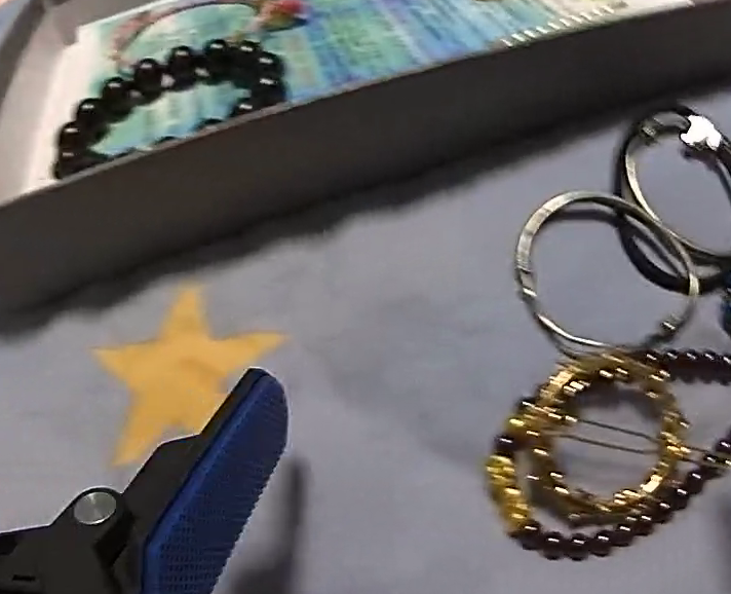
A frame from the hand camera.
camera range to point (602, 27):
15.8 cm.
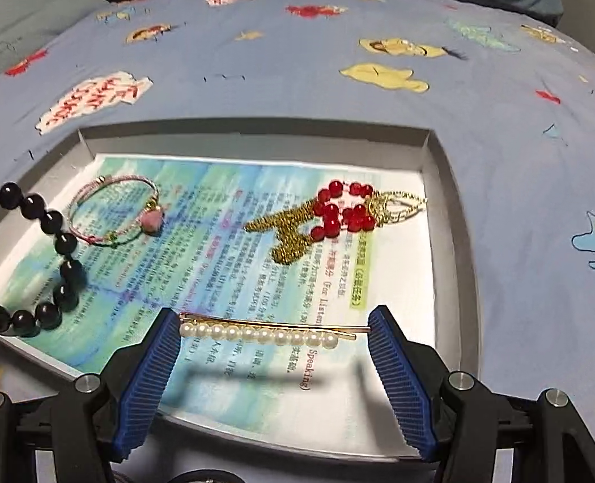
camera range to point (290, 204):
21.6 cm.
